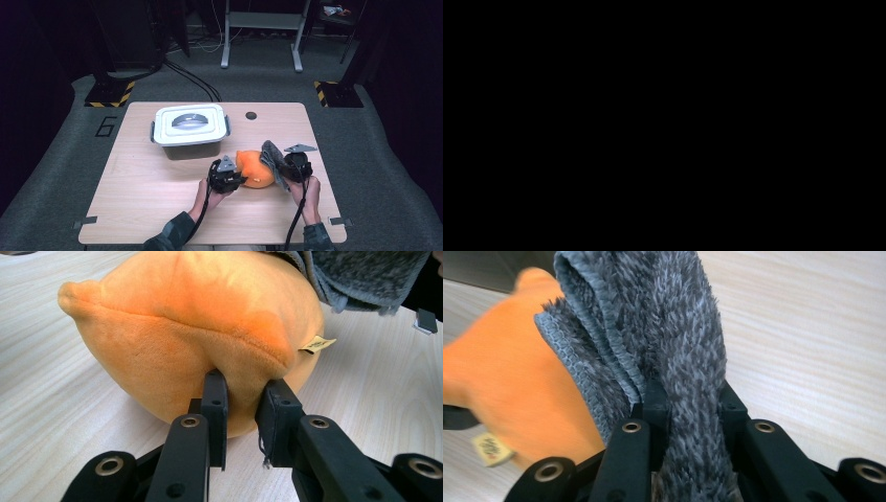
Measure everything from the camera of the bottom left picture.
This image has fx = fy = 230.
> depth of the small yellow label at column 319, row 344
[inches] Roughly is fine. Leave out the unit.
4
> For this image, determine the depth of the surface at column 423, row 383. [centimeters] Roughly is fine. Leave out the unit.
22
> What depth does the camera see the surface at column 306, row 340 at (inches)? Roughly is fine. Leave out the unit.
4
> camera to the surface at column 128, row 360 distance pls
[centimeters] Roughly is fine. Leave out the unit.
10
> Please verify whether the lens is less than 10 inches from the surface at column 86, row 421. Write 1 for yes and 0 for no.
1
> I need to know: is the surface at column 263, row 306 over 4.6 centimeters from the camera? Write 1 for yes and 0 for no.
1
